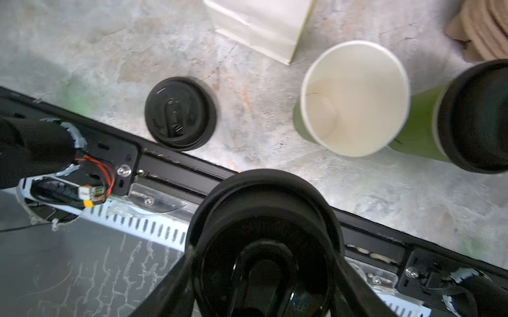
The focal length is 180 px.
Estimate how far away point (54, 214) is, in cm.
25.2
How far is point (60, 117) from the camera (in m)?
0.240
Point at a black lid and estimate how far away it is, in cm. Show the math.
Pixel: (180, 115)
Edges: (158, 140), (202, 88)
Apparent size = sqrt((202 - 158)^2 + (140 - 88)^2) = 68 px
Real size ≈ 8.3 cm
Depth = focal length * real size / apparent size = 180 * 8.3 / 68 = 22.0 cm
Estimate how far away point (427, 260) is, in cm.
26.5
